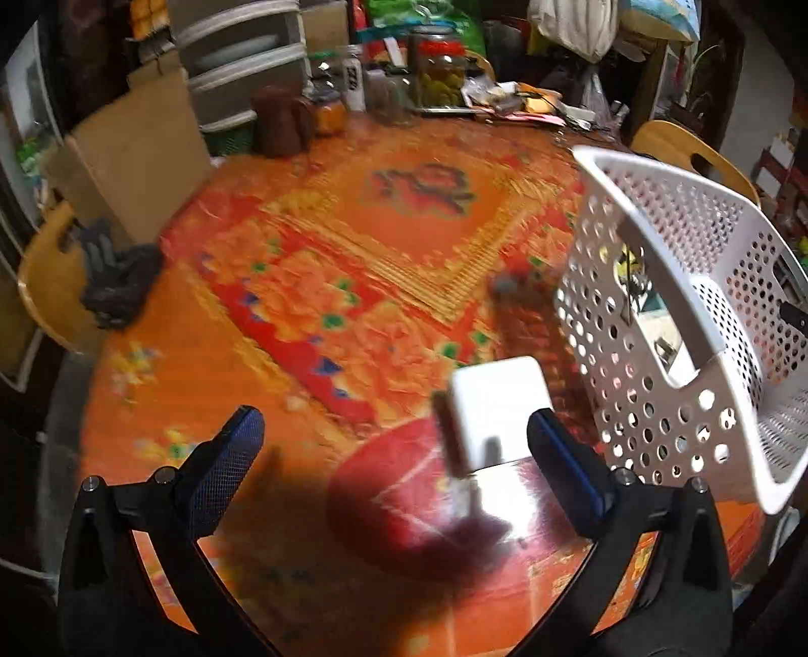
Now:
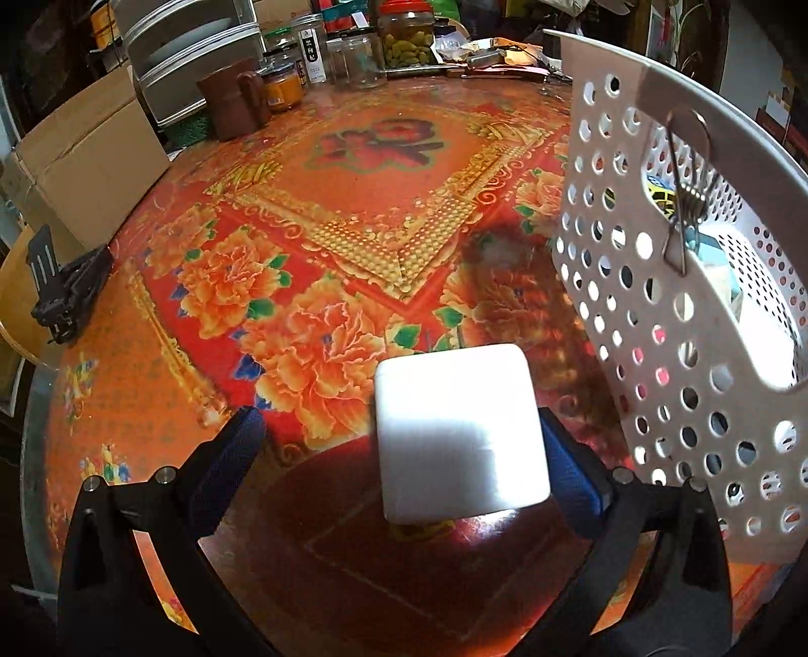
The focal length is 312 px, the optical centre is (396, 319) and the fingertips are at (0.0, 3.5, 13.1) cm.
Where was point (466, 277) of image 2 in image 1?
[492, 311]
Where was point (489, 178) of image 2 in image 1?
[510, 231]
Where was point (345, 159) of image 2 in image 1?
[393, 200]
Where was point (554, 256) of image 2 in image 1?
[554, 301]
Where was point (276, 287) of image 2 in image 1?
[345, 305]
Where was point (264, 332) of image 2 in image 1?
[338, 340]
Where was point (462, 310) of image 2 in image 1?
[488, 334]
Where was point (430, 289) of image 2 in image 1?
[466, 317]
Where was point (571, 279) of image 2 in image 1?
[566, 318]
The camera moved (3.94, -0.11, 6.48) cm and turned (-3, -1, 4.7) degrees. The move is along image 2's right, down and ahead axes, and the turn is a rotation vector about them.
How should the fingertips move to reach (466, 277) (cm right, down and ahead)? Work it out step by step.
Match in image 1: (492, 311)
Lens distortion: small
With the camera's turn undone = (492, 311) rotated by (3, 1, -4.7) degrees = (497, 286)
Parallax in x = 497 - 466 = 31 px
Pixels from centre = 497 - 396 = 101 px
Depth = (focal length * move right - pixels from centre * move ahead) / parallax = (312 * 3.94 - 101 * 6.48) / 31 = (1229.28 - 654.48) / 31 = 574.8 / 31 = 18.5 cm
Right of the camera: about 4.3 cm
Down from the camera: about -2.6 cm
Offset = (right, down, depth) - fingertips = (4.3, -2.6, 18.5) - (0.0, 3.5, 13.1) = (4.3, -6.1, 5.4) cm
If I closed now, would that point be between the fingertips? no
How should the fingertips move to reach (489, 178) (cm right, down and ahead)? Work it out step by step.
Match in image 1: (510, 231)
Lens distortion: too large to triangulate
Depth by eye: about 23.3 cm
Right of the camera: about 7.8 cm
Down from the camera: about -11.8 cm
Offset = (right, down, depth) - fingertips = (7.8, -11.8, 23.3) - (0.0, 3.5, 13.1) = (7.8, -15.3, 10.2) cm
If I closed now, would that point be between the fingertips? no
